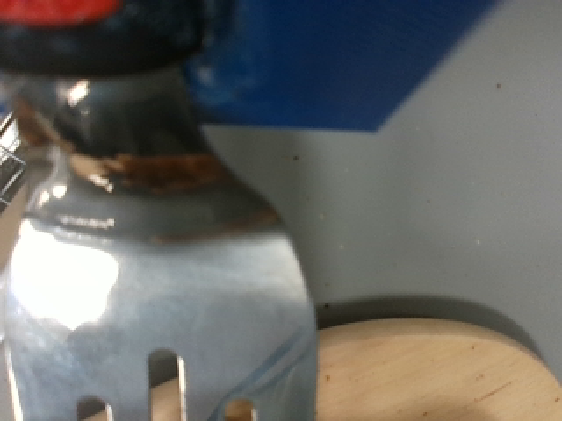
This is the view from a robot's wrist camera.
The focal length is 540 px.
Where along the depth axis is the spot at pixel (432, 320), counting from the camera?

Maybe 136 mm.

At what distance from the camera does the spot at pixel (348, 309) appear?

It's roughly 142 mm from the lens.

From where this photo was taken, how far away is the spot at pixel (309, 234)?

Depth: 132 mm.

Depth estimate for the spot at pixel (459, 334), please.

The spot at pixel (459, 334) sits about 132 mm away.

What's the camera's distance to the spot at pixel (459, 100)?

Somewhere near 131 mm.

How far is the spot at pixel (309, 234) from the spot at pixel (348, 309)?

approx 25 mm

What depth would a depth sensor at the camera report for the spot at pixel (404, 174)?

It's 134 mm away.

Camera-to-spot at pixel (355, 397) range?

Estimated at 129 mm.

